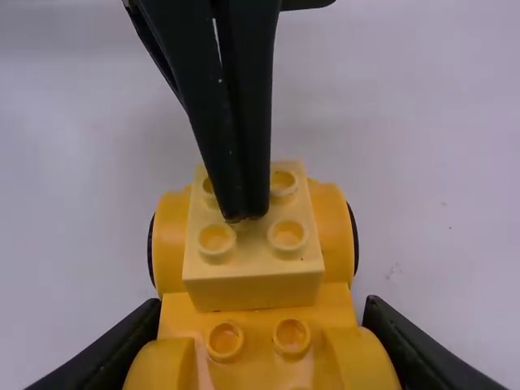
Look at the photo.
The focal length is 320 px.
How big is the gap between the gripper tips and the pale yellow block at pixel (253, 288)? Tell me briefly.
It's 0.020 m.

